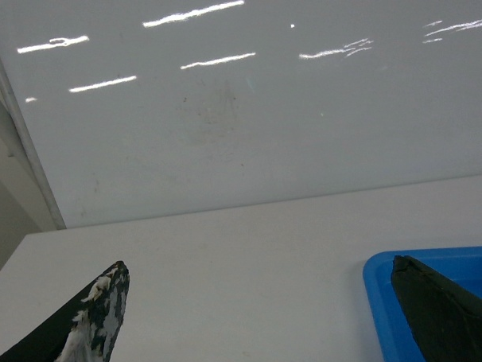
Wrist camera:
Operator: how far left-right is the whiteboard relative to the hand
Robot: left by 10.0 centimeters
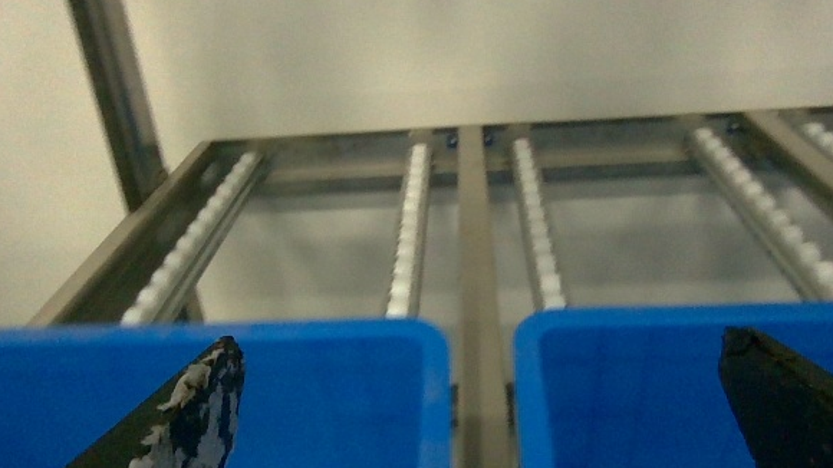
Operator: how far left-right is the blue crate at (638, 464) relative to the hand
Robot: right by 13.3 centimeters
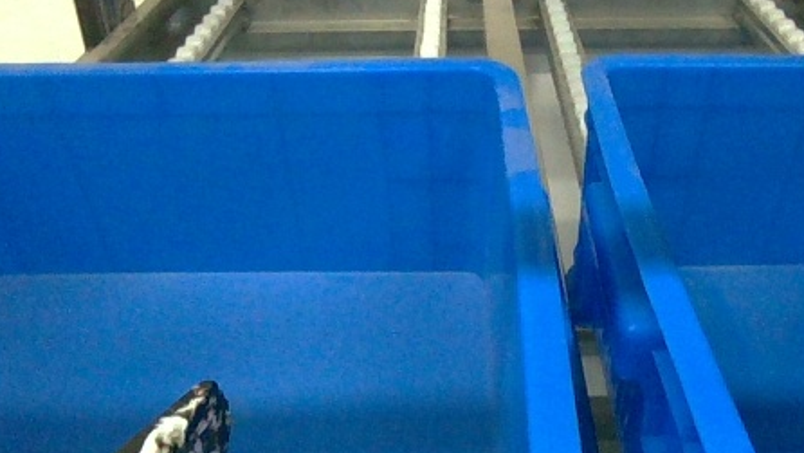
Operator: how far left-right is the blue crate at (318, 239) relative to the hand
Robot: left by 10.7 centimeters
